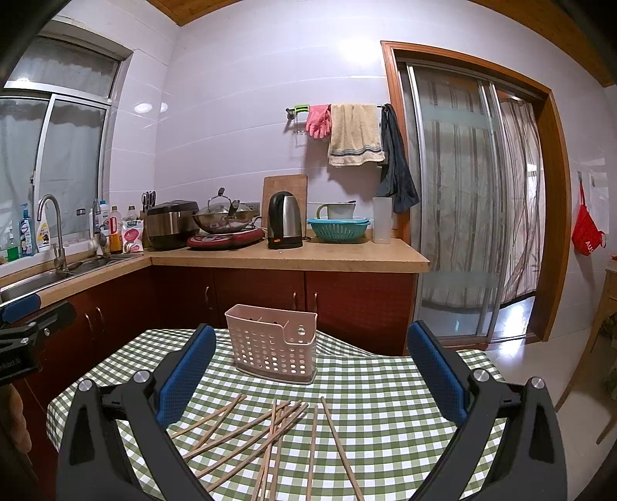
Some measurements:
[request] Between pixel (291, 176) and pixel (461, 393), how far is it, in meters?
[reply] 1.313 m
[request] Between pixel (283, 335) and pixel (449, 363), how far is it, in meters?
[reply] 0.376 m
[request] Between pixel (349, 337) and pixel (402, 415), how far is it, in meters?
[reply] 0.472 m
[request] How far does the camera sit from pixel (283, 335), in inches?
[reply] 16.6 in
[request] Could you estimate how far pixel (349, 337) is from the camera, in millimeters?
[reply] 808 mm
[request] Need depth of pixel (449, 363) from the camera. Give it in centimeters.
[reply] 7.5 cm
